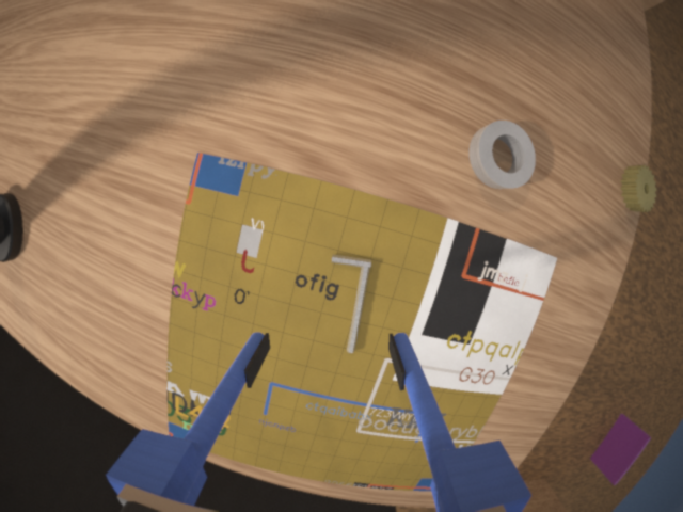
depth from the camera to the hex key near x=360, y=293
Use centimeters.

23.5 centimeters

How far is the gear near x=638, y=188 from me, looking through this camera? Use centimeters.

20.6 centimeters

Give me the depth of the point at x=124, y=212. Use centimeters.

22.7 centimeters

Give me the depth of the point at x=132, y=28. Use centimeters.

19.5 centimeters

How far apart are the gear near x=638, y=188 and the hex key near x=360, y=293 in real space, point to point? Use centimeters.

32.3 centimeters

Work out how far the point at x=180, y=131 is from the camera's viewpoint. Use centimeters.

21.7 centimeters

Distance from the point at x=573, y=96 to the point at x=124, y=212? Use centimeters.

45.5 centimeters

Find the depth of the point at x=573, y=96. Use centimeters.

21.3 centimeters

